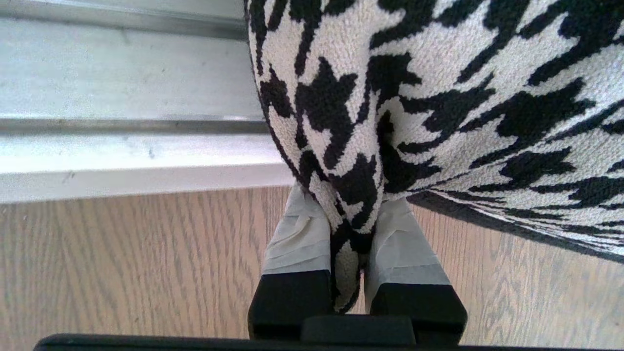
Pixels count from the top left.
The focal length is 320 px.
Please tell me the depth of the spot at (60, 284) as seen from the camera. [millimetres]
The camera depth at the spot at (60, 284) is 248 millimetres.
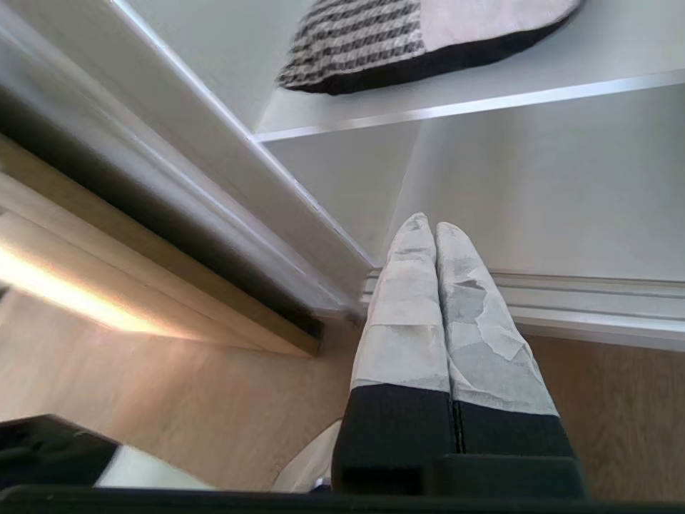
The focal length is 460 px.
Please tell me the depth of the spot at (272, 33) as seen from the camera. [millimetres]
The camera depth at the spot at (272, 33) is 811 millimetres.
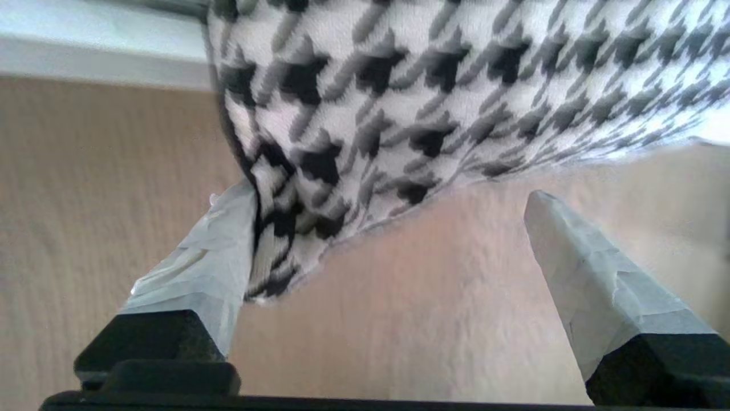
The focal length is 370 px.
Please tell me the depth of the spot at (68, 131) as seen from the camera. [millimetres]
The camera depth at the spot at (68, 131) is 238 millimetres.
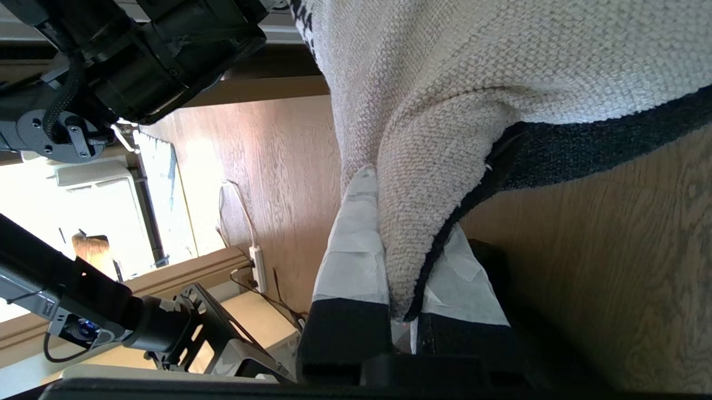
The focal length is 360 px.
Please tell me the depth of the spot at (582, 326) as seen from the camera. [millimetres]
The camera depth at the spot at (582, 326) is 598 millimetres.
